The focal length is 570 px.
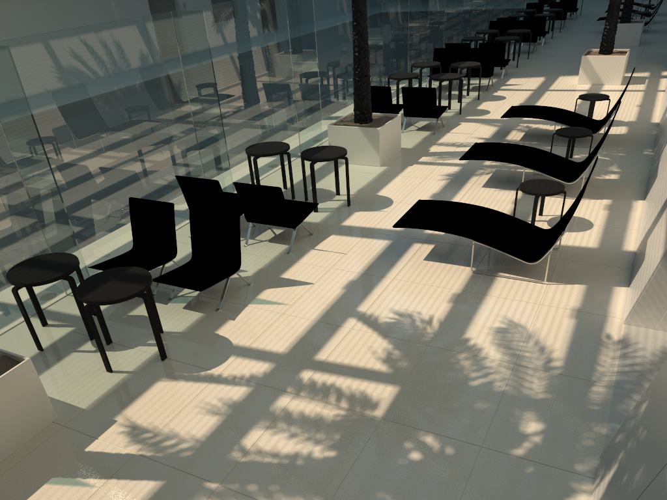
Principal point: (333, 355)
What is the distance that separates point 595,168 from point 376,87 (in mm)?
4687

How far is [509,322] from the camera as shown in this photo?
569cm

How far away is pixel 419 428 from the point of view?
14.9 feet

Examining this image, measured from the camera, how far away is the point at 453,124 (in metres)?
12.0

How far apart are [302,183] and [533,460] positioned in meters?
6.79

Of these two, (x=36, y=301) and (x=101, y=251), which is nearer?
(x=36, y=301)

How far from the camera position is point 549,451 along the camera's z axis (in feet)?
13.9

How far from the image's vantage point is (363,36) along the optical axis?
9.32 m

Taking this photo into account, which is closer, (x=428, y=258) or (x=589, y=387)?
(x=589, y=387)

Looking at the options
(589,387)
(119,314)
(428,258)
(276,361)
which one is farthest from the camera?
(428,258)

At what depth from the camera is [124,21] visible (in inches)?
263

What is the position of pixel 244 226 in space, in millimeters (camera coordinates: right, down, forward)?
(-1281, -1866, 8185)

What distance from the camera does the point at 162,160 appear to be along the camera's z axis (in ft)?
25.2

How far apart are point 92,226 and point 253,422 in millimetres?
3795

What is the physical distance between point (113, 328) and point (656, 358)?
5.36 metres

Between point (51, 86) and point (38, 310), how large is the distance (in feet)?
7.81

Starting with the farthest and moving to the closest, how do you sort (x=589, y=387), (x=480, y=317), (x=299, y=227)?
(x=299, y=227)
(x=480, y=317)
(x=589, y=387)

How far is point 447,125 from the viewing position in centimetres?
1192

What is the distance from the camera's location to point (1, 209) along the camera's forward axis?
19.2 feet

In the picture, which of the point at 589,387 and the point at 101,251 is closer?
the point at 589,387

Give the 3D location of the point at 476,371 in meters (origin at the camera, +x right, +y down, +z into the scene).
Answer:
(1.28, 0.14, 5.09)

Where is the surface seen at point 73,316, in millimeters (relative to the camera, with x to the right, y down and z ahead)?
(-2919, -436, 6370)

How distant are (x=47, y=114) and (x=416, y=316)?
4.49 metres
